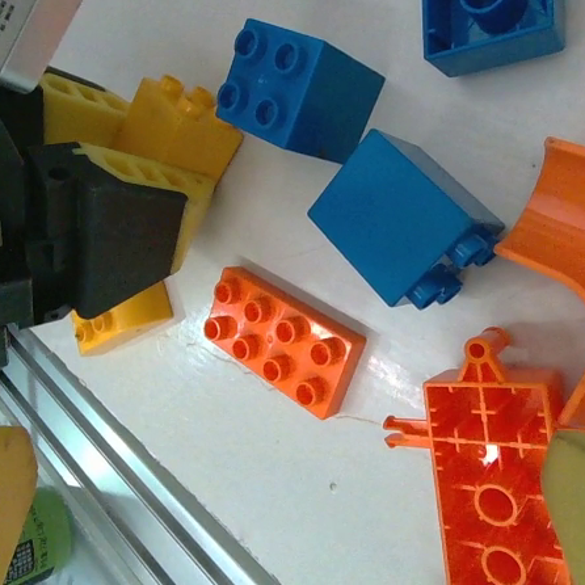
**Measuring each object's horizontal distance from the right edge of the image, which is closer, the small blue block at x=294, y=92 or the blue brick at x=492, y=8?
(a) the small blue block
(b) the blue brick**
(b) the blue brick

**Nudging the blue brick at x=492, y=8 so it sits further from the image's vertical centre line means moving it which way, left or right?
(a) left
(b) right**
(b) right

